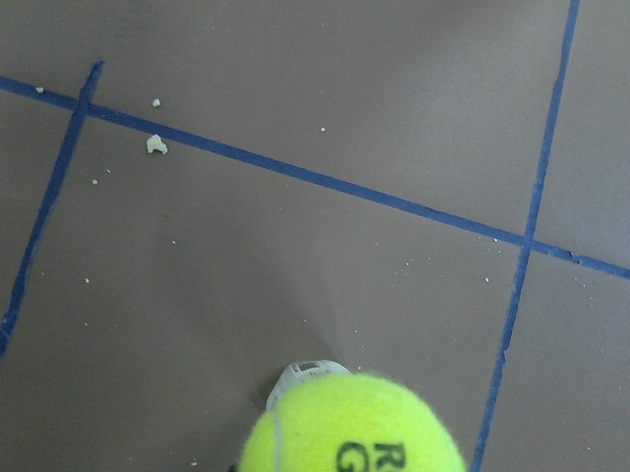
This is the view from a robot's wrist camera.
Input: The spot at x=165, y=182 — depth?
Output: 36.6cm.
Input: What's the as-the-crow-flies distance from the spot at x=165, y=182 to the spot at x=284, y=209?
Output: 9.8cm.
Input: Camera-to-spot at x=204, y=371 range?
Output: 36.5cm.
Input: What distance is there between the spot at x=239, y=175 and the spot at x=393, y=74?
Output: 16.4cm.
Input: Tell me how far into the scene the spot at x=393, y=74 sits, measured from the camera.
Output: 40.5cm.
